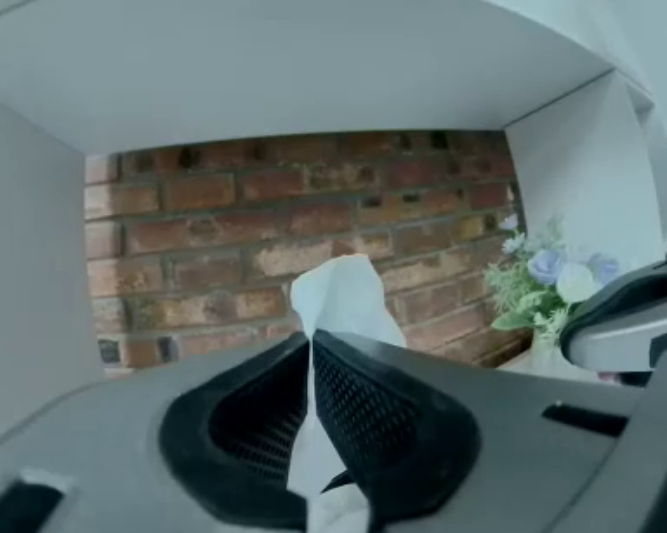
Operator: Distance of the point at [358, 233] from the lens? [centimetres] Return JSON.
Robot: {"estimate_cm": 41.5}
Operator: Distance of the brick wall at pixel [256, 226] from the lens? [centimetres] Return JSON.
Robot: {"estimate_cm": 36.9}
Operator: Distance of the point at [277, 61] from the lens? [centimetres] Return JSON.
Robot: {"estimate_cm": 16.1}
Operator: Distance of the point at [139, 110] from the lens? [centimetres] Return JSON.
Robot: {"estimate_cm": 17.6}
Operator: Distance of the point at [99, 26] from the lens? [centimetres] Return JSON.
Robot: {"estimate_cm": 7.6}
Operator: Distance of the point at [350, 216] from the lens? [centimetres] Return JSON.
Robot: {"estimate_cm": 40.9}
